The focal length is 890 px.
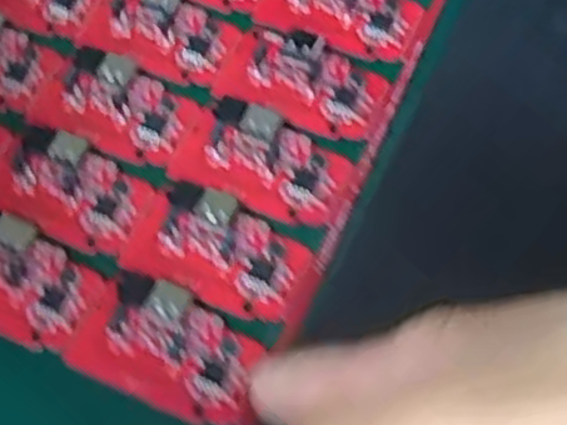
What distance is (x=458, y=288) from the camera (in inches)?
7.12

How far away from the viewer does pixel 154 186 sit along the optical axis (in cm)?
18.9

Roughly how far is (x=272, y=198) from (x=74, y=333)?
1.93 inches

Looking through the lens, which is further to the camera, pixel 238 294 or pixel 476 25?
pixel 476 25

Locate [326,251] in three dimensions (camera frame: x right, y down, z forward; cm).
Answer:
(0.9, 0.8, 18.3)

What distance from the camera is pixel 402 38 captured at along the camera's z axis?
0.671 feet

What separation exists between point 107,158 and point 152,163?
10mm

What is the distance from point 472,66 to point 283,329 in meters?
0.072

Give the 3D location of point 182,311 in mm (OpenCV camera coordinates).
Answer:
(-20, 20, 176)

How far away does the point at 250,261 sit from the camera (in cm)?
18.2

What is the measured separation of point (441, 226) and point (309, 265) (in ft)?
0.094

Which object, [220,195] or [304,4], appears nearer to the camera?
[220,195]

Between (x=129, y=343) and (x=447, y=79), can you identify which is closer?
(x=129, y=343)

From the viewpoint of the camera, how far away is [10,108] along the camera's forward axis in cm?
19.9

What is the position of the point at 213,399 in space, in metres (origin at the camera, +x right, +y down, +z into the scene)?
(-0.013, 0.035, 0.171)

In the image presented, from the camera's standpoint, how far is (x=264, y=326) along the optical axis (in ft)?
0.577

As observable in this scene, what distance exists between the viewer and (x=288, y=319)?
6.93 inches

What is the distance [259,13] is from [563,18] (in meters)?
0.068

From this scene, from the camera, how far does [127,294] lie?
0.586ft

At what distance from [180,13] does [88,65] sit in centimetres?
2.5

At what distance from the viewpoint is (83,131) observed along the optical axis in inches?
7.70
